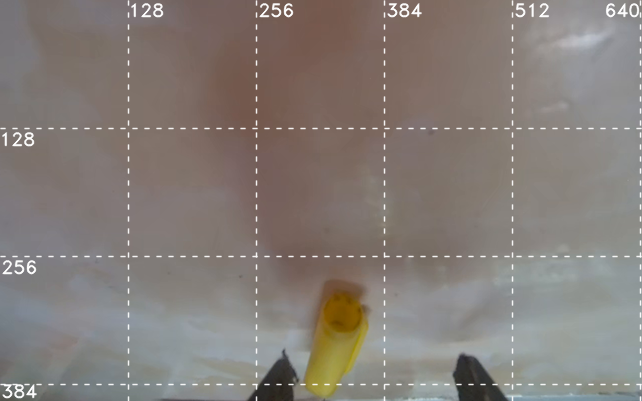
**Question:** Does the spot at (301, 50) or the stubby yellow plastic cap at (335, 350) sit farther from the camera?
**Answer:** The stubby yellow plastic cap at (335, 350).

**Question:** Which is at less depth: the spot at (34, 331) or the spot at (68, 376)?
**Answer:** The spot at (34, 331).

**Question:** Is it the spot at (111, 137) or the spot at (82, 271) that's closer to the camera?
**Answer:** The spot at (111, 137).

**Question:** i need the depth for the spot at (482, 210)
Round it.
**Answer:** 0.06 m.

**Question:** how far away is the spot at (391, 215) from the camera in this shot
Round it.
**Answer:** 0.07 m.

